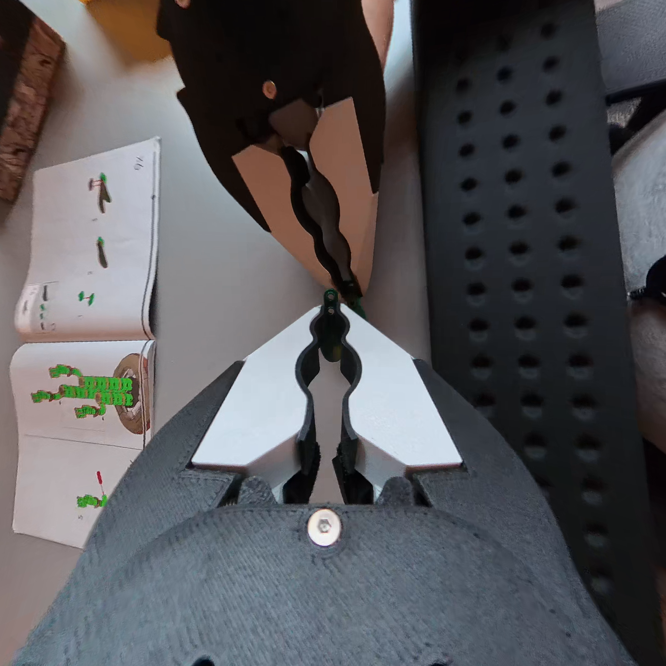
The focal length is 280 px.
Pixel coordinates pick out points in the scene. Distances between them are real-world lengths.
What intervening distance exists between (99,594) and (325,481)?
17.8 centimetres

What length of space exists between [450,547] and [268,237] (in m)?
0.23

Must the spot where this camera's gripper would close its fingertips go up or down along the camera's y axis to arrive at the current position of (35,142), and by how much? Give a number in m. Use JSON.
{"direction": "up", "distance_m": 0.202}

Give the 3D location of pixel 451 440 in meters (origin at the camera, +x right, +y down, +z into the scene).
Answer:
(0.029, 0.027, 0.069)

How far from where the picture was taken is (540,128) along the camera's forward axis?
0.525 ft

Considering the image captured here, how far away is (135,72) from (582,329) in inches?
17.41

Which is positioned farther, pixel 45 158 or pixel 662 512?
pixel 45 158

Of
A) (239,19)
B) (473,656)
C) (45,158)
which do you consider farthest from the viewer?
(45,158)

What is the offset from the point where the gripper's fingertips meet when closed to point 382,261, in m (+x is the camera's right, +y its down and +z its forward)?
(0.037, -0.037, 0.050)

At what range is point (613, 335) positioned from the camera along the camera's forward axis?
146 mm

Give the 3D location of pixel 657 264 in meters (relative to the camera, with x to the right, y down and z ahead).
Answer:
(0.182, -0.038, 0.157)

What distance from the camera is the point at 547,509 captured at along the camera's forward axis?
0.06 m

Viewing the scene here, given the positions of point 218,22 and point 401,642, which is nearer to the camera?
point 401,642

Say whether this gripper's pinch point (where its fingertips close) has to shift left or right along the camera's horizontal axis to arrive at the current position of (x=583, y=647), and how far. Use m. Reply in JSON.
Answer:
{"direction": "right", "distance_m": 0.036}

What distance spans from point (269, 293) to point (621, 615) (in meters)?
0.28

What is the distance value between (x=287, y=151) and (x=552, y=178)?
5.87 inches

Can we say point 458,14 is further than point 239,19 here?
Yes

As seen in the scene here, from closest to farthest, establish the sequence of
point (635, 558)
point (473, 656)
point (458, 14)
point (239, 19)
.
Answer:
point (473, 656) → point (239, 19) → point (635, 558) → point (458, 14)

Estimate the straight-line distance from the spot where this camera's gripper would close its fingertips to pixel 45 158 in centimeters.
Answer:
39.8

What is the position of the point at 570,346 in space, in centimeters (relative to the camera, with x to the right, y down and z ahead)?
(12.8, 0.7, 15.1)

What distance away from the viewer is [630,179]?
189 millimetres

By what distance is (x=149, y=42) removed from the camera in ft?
0.91

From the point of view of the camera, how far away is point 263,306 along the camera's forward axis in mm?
227

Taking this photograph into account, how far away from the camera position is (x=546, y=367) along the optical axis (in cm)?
15.3

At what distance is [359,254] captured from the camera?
0.526 feet

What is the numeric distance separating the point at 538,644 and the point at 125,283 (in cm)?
32.9

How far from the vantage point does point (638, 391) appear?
18.9 centimetres
